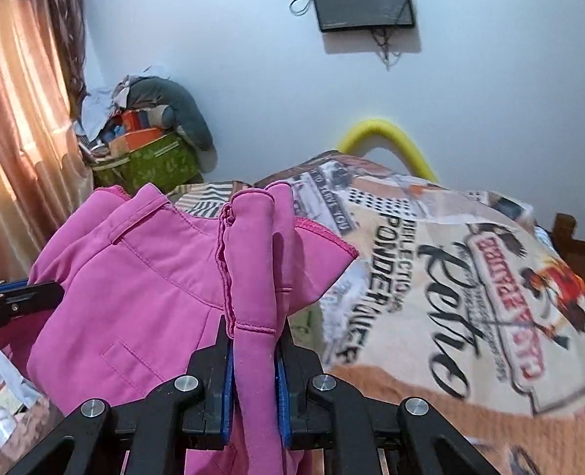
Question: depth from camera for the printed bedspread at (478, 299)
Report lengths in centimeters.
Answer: Around 36.4 centimeters

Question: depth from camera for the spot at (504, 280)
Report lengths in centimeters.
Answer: Around 37.2 centimeters

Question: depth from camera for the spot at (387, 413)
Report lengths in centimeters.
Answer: Around 6.8 centimeters

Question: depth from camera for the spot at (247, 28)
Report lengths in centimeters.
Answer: Around 117.6 centimeters

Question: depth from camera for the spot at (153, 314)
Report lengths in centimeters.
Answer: Around 14.6 centimeters

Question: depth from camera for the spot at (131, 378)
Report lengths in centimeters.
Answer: Around 12.8 centimeters

